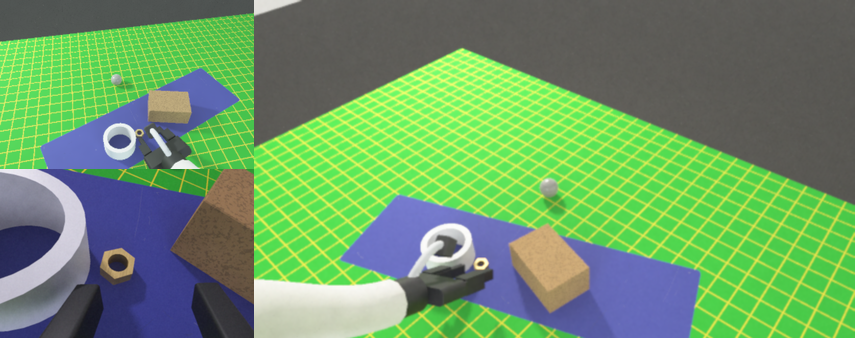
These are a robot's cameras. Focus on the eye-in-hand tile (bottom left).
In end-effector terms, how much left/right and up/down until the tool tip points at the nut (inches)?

0.9 to the left; 0.0 up

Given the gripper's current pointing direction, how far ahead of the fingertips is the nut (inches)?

2.0

